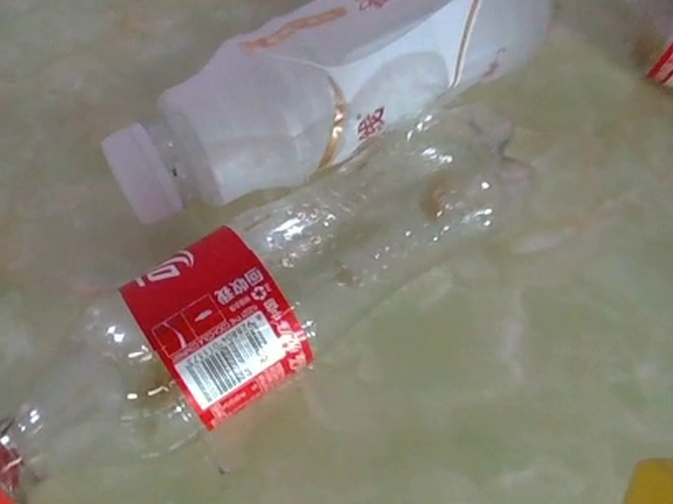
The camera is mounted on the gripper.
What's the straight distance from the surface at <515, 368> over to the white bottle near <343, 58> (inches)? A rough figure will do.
6 in
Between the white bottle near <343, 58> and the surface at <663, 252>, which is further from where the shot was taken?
The surface at <663, 252>
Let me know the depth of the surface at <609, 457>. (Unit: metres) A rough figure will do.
0.27 m
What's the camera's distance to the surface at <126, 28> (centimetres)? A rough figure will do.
33 cm
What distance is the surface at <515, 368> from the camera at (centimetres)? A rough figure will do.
28 cm
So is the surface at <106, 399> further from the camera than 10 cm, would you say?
Yes
